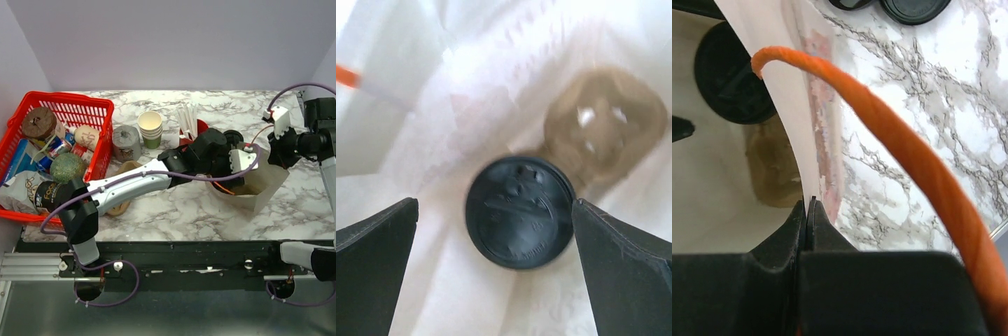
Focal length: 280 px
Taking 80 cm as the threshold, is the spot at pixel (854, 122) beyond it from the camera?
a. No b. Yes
a
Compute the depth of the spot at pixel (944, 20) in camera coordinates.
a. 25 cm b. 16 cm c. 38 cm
c
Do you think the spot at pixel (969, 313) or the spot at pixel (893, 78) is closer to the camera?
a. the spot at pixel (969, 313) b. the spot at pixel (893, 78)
a
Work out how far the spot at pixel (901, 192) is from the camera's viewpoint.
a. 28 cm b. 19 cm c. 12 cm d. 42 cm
d
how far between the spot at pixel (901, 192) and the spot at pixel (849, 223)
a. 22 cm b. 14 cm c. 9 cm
c
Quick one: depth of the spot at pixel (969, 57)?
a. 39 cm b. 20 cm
a
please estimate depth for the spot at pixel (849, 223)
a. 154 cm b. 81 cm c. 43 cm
c
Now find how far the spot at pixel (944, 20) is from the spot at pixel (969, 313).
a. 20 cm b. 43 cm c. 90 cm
b
